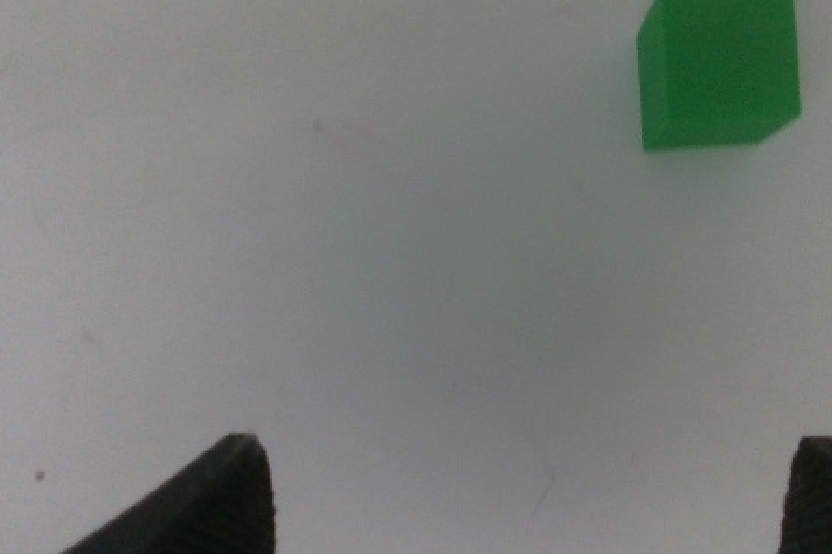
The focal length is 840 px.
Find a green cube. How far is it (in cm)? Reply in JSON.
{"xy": [719, 58], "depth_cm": 30.5}
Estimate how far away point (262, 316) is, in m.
0.35
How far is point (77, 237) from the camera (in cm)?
35.8
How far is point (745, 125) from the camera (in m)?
0.31
